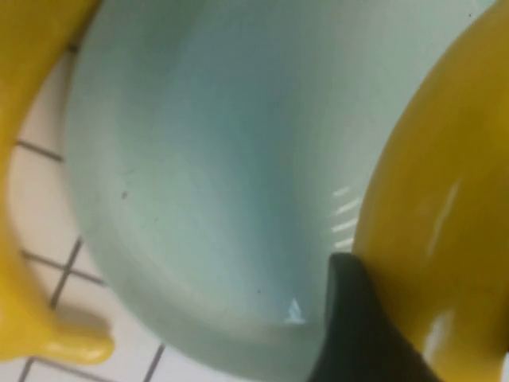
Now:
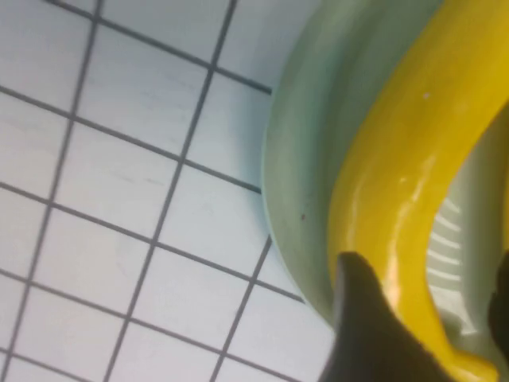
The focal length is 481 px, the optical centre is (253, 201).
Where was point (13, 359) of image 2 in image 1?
out of view
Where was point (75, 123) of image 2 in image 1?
out of view
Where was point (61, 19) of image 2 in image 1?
out of view
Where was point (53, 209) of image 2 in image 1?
out of view
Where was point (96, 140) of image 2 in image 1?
out of view
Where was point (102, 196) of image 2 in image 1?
out of view
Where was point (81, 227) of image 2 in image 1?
out of view
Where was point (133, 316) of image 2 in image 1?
out of view
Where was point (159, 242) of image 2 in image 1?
out of view
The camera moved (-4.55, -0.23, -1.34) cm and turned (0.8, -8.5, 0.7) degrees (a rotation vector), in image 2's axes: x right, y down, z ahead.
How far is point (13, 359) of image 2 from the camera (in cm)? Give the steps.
Match in image 1: out of view, so can't triangulate
Depth ~ 24.5 cm
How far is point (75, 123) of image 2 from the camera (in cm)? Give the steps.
Match in image 1: out of view, so can't triangulate
Depth ~ 21.8 cm
